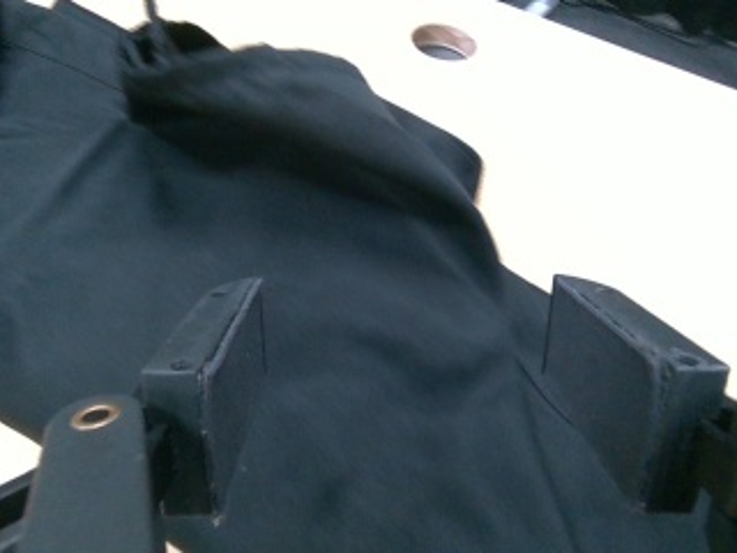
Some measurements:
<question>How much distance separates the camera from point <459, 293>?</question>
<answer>22.3 cm</answer>
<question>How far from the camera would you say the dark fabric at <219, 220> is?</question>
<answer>22.8 cm</answer>
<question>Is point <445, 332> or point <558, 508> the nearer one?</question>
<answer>point <558, 508></answer>
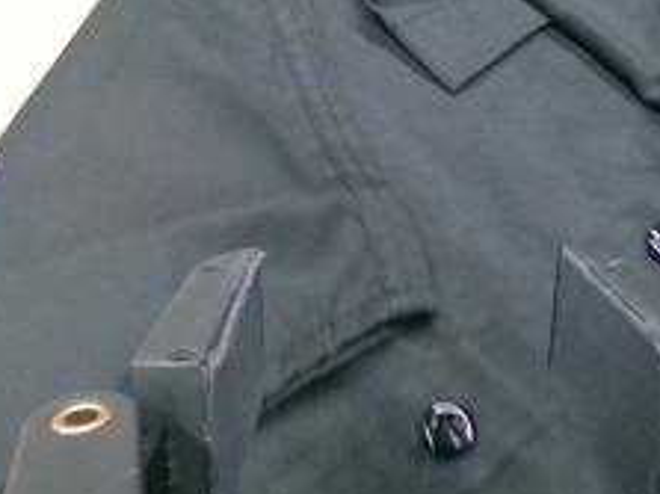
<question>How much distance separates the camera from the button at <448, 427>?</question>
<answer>13.6 cm</answer>
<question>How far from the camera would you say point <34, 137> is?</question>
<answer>17.8 cm</answer>
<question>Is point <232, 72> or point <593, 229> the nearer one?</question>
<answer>point <593, 229></answer>
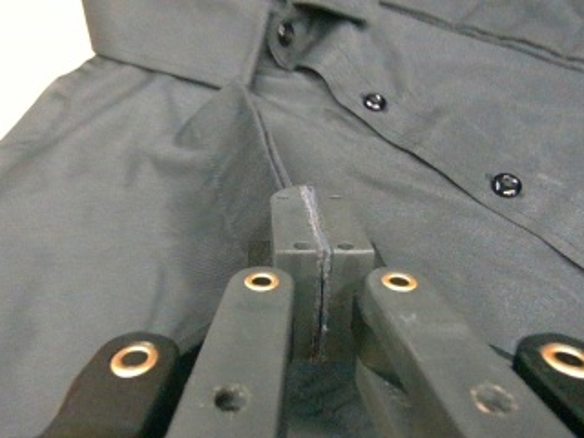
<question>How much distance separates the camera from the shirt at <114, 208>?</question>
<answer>17.8 cm</answer>
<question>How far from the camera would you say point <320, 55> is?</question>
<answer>21.5 cm</answer>
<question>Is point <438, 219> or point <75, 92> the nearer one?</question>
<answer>point <438, 219></answer>
